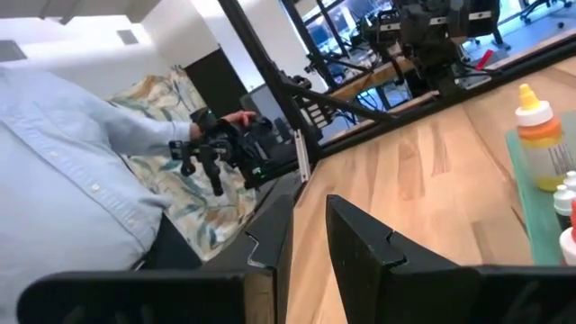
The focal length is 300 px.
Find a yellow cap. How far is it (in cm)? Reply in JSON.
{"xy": [528, 100], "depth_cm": 28.5}
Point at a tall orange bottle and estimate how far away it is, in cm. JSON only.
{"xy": [549, 157], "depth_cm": 29.0}
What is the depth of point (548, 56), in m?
0.57
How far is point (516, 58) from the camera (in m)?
0.65
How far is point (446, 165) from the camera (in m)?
0.46
